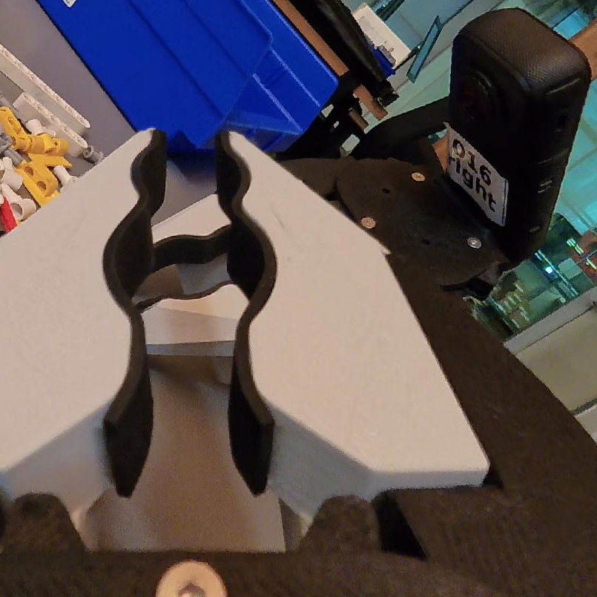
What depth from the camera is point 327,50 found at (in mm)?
1527

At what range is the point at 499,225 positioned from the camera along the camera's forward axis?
0.252 metres

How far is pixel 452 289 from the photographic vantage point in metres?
0.241

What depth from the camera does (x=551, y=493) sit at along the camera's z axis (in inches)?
2.84

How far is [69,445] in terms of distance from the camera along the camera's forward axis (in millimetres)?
67

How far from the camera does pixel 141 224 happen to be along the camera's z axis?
0.098 m
